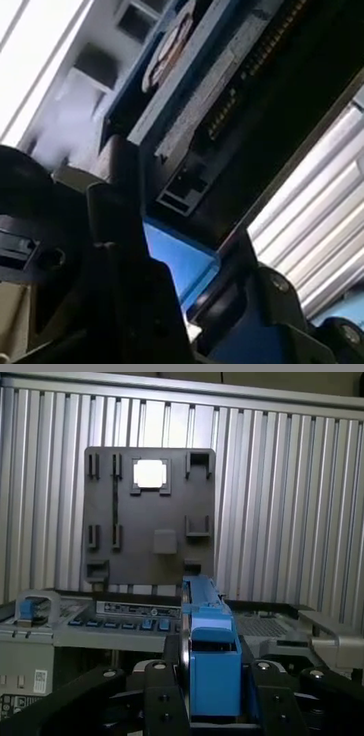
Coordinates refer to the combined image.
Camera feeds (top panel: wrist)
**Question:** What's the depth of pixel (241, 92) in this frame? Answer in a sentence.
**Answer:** Looking through the camera, pixel (241, 92) is about 13.1 cm away.

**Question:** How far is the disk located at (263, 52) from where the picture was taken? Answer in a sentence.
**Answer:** The depth of the disk located at (263, 52) is 12.9 cm.

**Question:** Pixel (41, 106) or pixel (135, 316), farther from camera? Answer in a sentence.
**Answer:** Depth comparison of pixel (41, 106) and pixel (135, 316): the farther is pixel (41, 106).

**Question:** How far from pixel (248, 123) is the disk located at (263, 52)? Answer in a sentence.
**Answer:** The direct distance between the disk located at (263, 52) and pixel (248, 123) works out to 1.7 cm.

